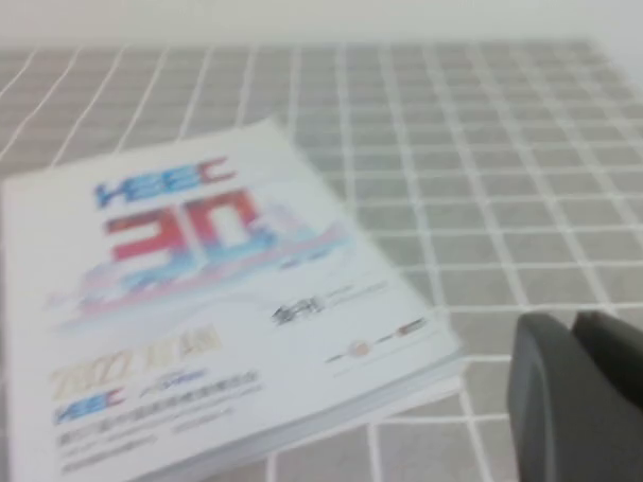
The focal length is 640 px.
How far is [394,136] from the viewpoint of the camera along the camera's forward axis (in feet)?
1.751

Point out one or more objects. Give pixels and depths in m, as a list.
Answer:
- HEEC magazine [194,301]: 0.366 m

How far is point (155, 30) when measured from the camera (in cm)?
69.8

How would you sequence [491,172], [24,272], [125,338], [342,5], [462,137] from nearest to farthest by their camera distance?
[125,338] < [24,272] < [491,172] < [462,137] < [342,5]

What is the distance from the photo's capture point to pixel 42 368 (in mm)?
330

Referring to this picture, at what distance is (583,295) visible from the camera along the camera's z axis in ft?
1.235

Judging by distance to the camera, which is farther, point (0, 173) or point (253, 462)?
point (0, 173)

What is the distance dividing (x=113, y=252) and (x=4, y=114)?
0.919 feet

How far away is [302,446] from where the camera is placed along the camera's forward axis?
30.2 cm

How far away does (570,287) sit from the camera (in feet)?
1.252

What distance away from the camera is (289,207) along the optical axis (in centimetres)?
43.6

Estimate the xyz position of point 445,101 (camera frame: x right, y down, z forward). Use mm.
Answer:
(111, -127, 581)

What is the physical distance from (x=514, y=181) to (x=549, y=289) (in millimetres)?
117

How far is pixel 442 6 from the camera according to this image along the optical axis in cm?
66.6

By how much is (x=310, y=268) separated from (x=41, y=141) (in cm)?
30.5

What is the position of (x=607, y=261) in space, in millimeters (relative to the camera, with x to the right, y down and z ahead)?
(176, 12, 400)

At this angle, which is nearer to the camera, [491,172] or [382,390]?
[382,390]

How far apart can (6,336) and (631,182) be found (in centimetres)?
42.2
